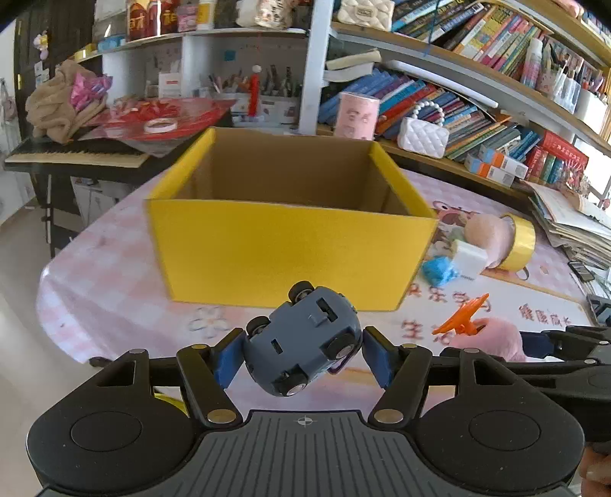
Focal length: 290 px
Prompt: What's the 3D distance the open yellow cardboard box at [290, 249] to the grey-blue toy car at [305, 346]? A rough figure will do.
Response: Around 12 centimeters.

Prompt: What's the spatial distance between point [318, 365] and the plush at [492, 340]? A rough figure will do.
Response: Around 13 centimeters.

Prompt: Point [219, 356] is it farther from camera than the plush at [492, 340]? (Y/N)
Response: N.

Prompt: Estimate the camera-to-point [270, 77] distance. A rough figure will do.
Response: Around 76 centimeters.

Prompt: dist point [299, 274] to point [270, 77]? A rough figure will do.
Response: Around 80 centimeters.

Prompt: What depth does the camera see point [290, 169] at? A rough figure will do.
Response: Around 41 centimeters.

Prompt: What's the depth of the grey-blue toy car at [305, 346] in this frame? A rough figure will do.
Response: Around 13 centimeters.

